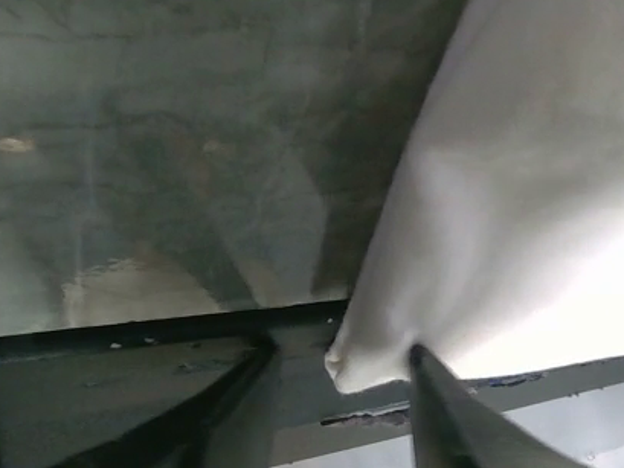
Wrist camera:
Between the spot at <35, 220> and the spot at <81, 442>, the one that comes first in depth is the spot at <35, 220>.
Between the spot at <368, 51> and the spot at <473, 240>, the one that comes first in depth is the spot at <368, 51>.
The spot at <179, 12> appears at a camera distance of 6.7 centimetres.
The z-distance from the camera to the spot at <162, 448> is 8.1 centimetres.
The z-distance from the camera to the spot at <432, 48> is 7.9 centimetres.
The estimated distance from the spot at <432, 48> to the spot at <81, 442> is 13.8 centimetres.
